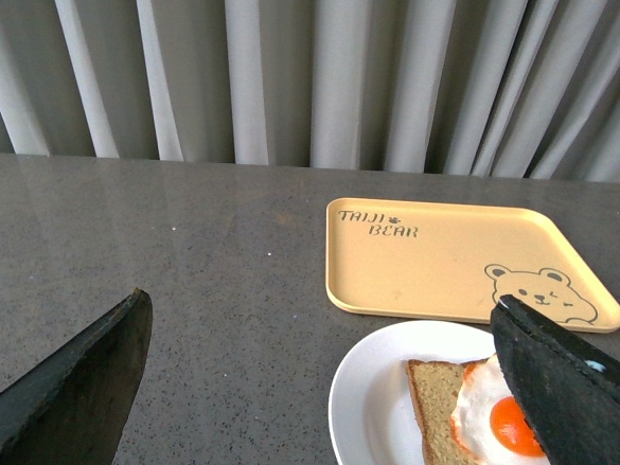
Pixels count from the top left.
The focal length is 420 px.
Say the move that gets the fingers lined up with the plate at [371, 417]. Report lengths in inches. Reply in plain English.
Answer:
About 2.5 inches right and 9.3 inches down.
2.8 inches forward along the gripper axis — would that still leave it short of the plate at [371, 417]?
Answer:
Yes
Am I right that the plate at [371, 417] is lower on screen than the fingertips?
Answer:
Yes.
